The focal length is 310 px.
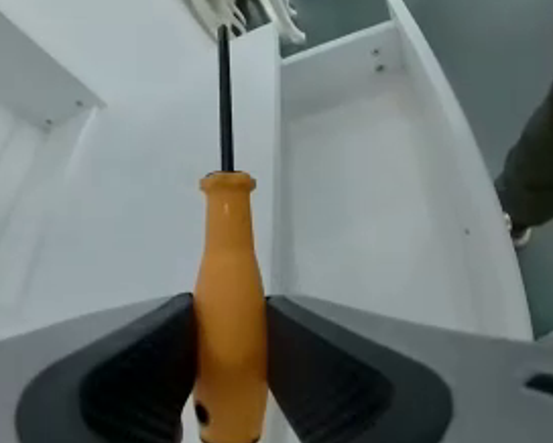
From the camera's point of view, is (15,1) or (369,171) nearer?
(369,171)

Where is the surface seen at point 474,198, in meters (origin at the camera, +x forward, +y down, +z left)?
(0.220, -0.012, -0.150)

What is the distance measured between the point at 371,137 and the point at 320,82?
11.7 centimetres

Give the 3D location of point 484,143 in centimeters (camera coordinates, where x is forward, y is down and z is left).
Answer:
(97.9, -23.7, -73.5)

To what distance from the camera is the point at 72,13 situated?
0.615 meters

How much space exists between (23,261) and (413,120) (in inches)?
24.32

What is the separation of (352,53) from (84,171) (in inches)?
17.78

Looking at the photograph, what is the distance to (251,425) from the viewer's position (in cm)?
11.1

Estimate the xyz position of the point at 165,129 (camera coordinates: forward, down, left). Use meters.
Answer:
(0.390, -0.125, 0.151)

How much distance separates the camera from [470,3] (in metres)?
1.154

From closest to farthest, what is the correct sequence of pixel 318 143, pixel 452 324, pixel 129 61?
1. pixel 452 324
2. pixel 318 143
3. pixel 129 61

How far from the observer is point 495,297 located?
0.694 ft

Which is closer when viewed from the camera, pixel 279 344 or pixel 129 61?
pixel 279 344

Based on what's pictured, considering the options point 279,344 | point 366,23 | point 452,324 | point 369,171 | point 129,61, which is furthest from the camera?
point 366,23

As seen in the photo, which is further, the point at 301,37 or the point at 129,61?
the point at 301,37

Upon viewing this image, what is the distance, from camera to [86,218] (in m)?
0.381

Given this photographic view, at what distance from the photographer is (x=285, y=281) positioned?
0.372m

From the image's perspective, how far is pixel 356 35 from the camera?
36.6 centimetres

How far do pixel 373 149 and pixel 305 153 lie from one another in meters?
0.093

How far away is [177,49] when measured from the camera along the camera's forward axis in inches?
42.97

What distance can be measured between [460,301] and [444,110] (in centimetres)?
18.0

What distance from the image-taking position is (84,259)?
0.349m

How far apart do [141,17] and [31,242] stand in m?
0.939
